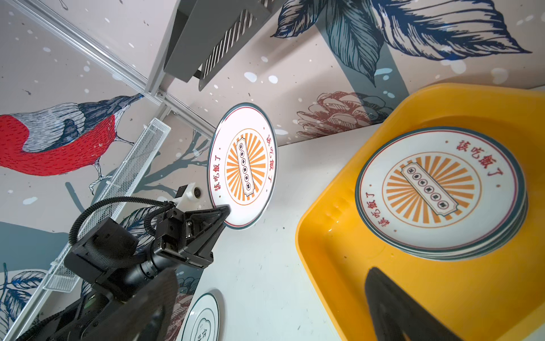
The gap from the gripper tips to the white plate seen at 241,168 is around 22.6 centimeters.
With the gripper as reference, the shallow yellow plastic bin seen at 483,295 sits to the right.
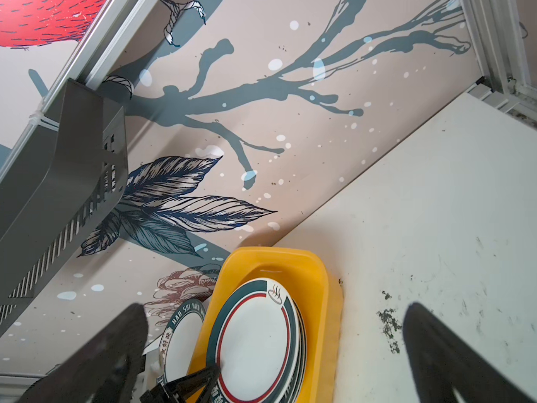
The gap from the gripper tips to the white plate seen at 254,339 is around 38.6 centimeters.
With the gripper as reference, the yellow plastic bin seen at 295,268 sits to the right.
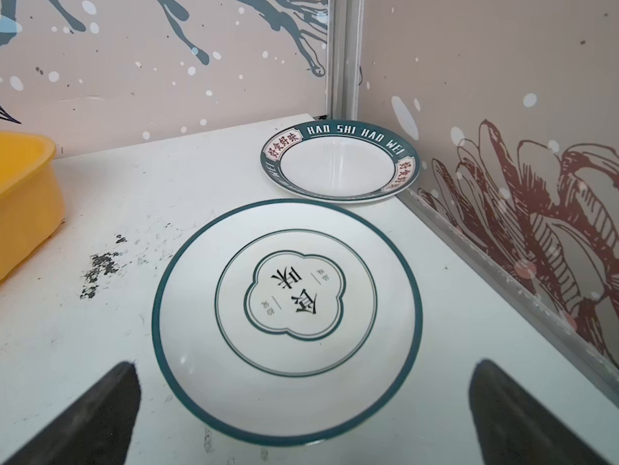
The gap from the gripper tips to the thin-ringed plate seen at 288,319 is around 15.0 centimeters.
